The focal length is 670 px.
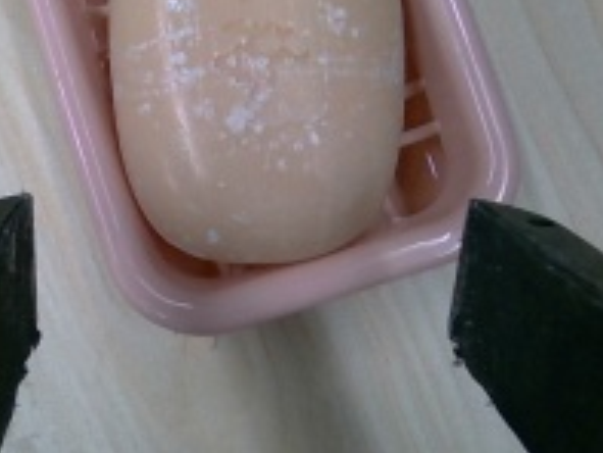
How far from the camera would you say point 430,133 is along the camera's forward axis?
0.496 feet

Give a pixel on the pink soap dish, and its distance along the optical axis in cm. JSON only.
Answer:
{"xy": [469, 81], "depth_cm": 14.1}

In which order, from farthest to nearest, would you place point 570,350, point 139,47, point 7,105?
1. point 7,105
2. point 139,47
3. point 570,350

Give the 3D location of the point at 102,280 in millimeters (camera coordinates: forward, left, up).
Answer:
(159, 49, -13)

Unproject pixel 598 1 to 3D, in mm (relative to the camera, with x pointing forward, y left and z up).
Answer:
(178, -72, 56)

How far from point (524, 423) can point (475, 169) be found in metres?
0.07

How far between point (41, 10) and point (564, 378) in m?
0.11

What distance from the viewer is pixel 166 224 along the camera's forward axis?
0.422ft

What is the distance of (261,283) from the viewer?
0.434ft

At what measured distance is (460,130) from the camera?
0.14 m

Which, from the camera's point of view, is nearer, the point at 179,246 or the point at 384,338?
the point at 179,246

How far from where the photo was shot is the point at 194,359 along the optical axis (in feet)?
0.53

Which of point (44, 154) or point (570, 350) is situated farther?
point (44, 154)

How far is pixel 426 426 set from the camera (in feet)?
0.55

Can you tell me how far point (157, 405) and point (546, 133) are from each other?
0.381 feet

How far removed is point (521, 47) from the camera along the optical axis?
176mm

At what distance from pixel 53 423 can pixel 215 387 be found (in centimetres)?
4.1

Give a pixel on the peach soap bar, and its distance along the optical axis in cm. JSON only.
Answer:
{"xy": [252, 38], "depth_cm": 12.2}

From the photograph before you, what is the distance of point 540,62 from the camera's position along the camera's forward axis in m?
0.18
